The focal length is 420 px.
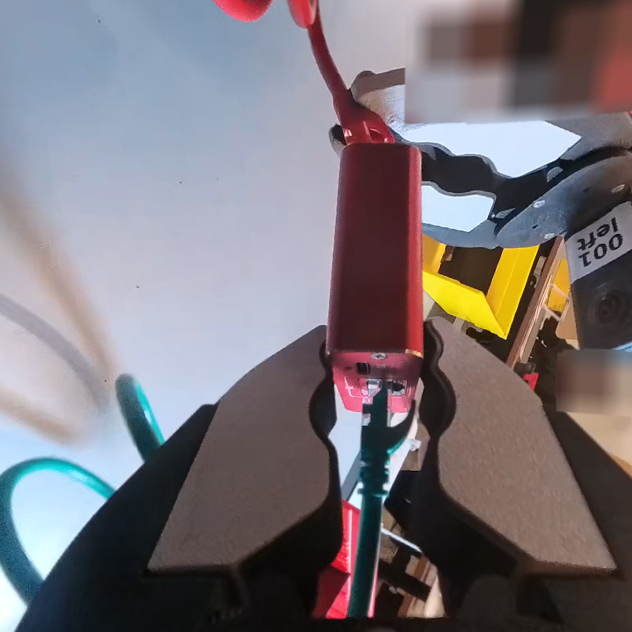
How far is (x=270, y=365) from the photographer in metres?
0.11

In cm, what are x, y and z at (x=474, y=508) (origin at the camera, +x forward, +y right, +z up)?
(6.4, 2.7, -3.2)

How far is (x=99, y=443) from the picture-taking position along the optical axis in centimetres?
22.5

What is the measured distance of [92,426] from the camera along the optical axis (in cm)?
22.0

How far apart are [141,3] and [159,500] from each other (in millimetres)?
196

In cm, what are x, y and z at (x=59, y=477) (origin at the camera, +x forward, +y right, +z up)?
(21.3, -11.7, -7.7)

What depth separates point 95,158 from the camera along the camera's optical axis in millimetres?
193

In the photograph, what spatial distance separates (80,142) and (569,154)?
19.6cm

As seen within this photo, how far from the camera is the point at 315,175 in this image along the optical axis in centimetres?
30.7

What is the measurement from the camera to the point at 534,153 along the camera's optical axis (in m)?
0.17

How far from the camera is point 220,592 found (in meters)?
0.06

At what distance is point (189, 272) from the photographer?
243 mm

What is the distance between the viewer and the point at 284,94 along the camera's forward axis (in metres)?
0.27

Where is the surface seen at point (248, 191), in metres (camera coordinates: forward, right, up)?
(0.262, -0.035, 0.070)
